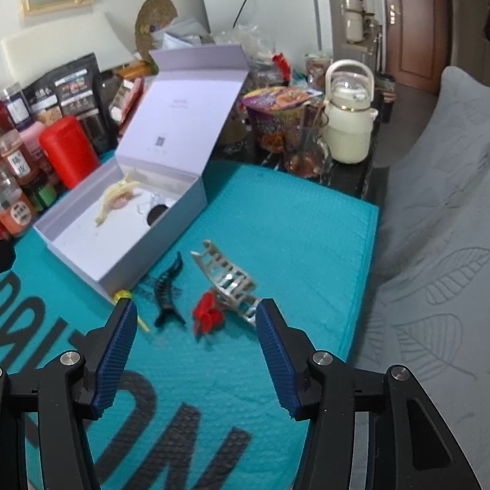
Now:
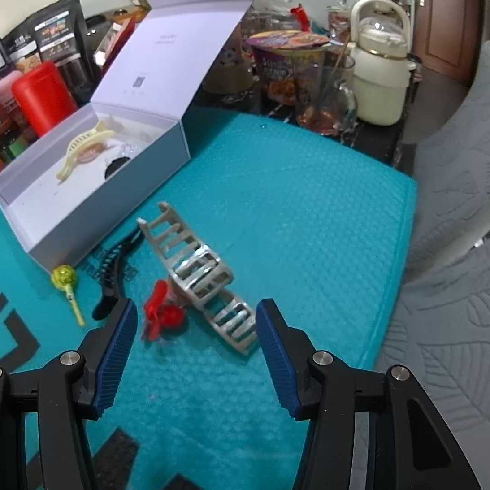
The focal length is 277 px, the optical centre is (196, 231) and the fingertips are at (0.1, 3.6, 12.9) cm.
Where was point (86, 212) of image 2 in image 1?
[140, 250]
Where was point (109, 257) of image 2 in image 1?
[159, 282]
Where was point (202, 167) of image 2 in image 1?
[218, 211]
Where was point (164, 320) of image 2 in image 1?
[210, 319]
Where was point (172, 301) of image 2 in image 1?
[214, 306]
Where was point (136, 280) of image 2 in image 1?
[182, 296]
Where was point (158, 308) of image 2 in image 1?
[205, 312]
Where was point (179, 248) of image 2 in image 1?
[219, 270]
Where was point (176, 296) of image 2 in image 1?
[216, 303]
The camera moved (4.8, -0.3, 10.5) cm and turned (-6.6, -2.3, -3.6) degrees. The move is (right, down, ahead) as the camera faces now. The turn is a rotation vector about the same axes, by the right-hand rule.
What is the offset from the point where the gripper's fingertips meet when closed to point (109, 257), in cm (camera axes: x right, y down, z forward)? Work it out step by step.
Same point in image 1: (159, 282)
Lens distortion: small
Corrected for the turn = (159, 282) rotated by (6.6, 2.3, 3.6) degrees = (169, 247)
Parallax in x = 169 - 109 = 60 px
Pixels from centre = 169 - 196 = -27 px
Depth = (focal length * move right - pixels from centre * move ahead) / parallax = (277 * 4.8 - (-27) * 10.5) / 60 = (1329.6 - (-283.5)) / 60 = 1613.1 / 60 = 26.9 cm
Right of the camera ≈ -8.7 cm
Down from the camera ≈ 2.6 cm
Offset = (right, down, depth) - fingertips = (-8.7, 2.6, 26.9) - (0.1, 3.6, 12.9) = (-8.8, -1.0, 14.0) cm
Between the fingers? no
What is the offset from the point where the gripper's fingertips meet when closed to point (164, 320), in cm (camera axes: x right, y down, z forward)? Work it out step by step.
Same point in image 1: (210, 319)
Lens distortion: small
Corrected for the turn = (210, 319) rotated by (6.6, 2.3, 3.6) degrees = (216, 286)
Parallax in x = 216 - 164 = 52 px
Pixels from centre = 216 - 196 = 20 px
Depth = (focal length * move right - pixels from centre * move ahead) / parallax = (277 * 4.8 - 20 * 10.5) / 52 = (1329.6 - 210) / 52 = 1119.6 / 52 = 21.5 cm
Right of the camera ≈ -2.6 cm
Down from the camera ≈ 7.2 cm
Offset = (right, down, depth) - fingertips = (-2.6, 7.2, 21.5) - (0.1, 3.6, 12.9) = (-2.7, 3.6, 8.6) cm
Between the fingers? no
